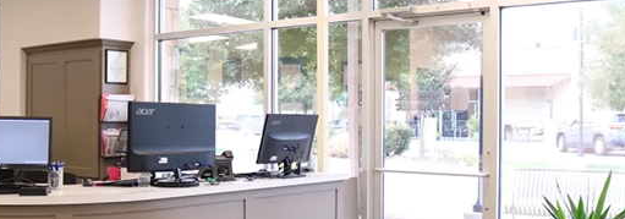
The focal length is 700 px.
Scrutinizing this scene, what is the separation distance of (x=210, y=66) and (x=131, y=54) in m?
1.04

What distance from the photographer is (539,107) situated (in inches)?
196

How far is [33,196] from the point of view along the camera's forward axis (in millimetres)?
3632

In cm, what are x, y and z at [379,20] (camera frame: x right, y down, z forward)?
(55, -73, 572)

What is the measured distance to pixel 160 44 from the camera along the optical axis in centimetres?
733

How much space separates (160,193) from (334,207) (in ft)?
5.59

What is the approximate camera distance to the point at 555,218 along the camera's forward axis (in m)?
4.30

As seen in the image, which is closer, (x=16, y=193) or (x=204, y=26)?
(x=16, y=193)

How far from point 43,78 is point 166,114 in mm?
4264

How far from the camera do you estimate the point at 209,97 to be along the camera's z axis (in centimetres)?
697

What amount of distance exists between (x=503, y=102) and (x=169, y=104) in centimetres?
245

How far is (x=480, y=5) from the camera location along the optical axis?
514cm

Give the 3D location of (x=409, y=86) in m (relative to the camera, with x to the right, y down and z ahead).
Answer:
(0.77, -0.19, 5.63)

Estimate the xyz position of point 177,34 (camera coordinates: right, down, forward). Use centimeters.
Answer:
(-136, -75, 708)

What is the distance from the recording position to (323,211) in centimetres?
513

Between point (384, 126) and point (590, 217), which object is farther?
point (384, 126)

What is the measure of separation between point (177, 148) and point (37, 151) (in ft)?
2.60

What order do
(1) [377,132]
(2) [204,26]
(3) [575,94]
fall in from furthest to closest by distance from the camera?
(2) [204,26]
(1) [377,132]
(3) [575,94]

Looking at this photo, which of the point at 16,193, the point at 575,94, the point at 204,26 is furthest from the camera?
the point at 204,26

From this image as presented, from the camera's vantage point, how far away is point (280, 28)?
6.39 m

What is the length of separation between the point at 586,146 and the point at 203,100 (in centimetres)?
372

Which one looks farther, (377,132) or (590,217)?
(377,132)

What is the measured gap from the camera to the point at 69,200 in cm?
362
